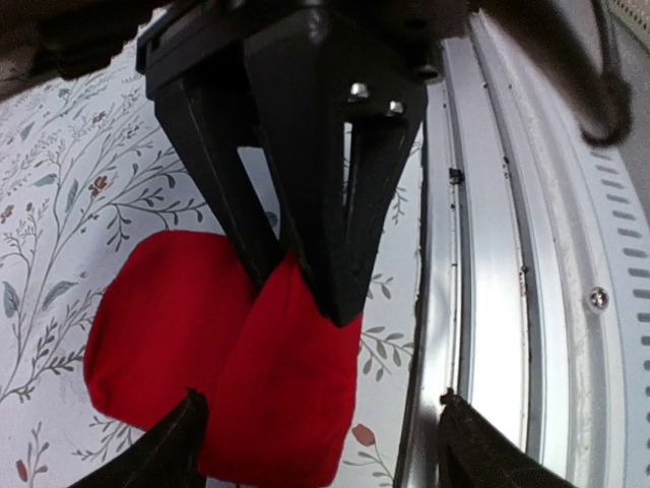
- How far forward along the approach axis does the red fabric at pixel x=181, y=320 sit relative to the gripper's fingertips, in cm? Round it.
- 3 centimeters from the fingertips.
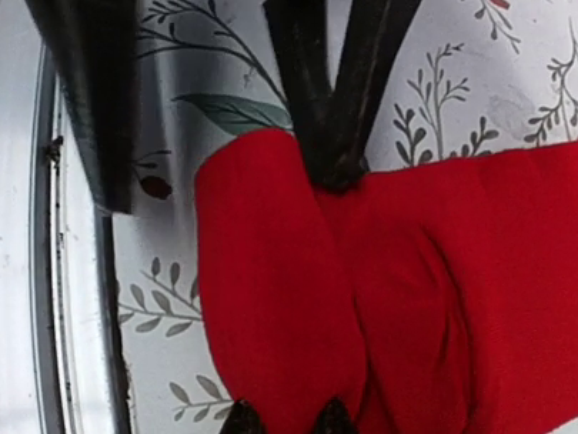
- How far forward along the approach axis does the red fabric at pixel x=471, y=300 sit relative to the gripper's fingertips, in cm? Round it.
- 3 centimeters from the fingertips.
